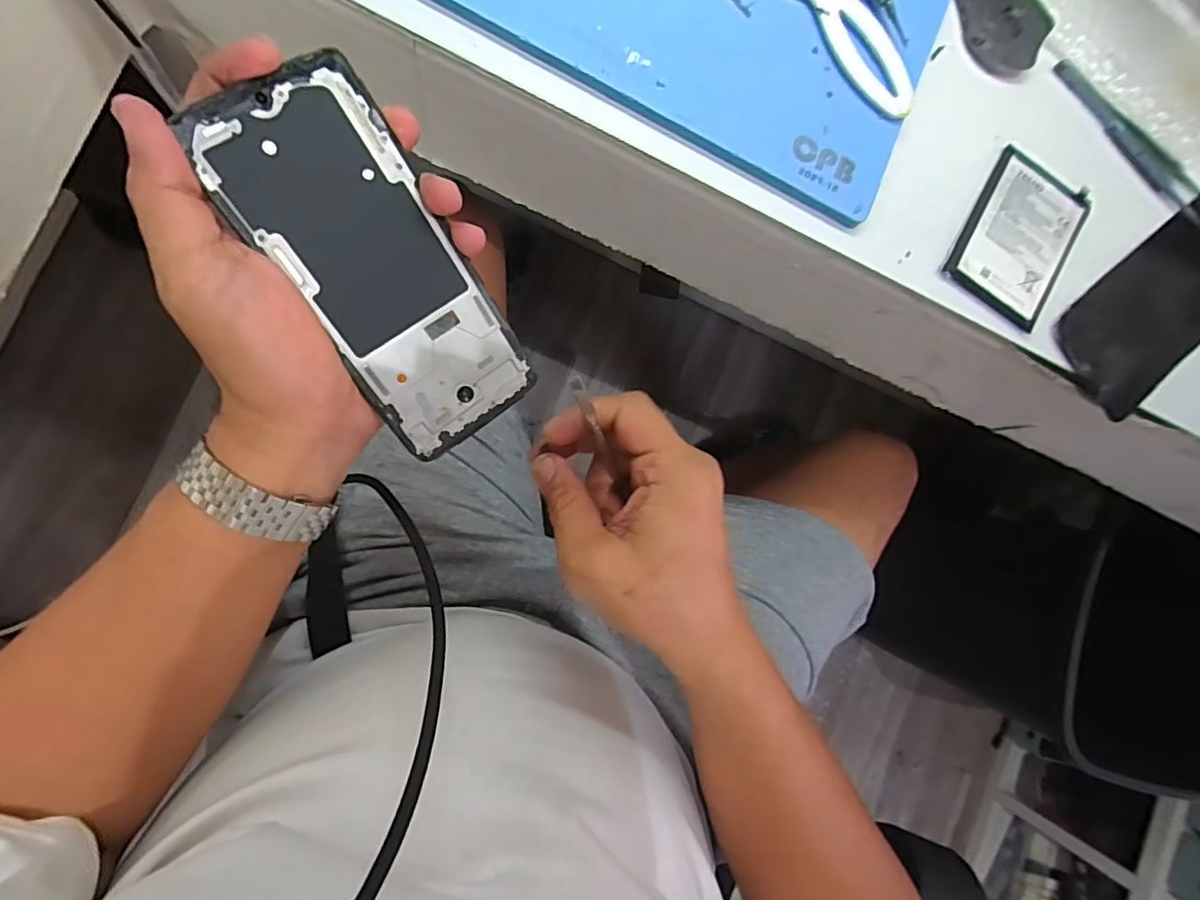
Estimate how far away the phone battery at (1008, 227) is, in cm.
33.3
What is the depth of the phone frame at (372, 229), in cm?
24.7
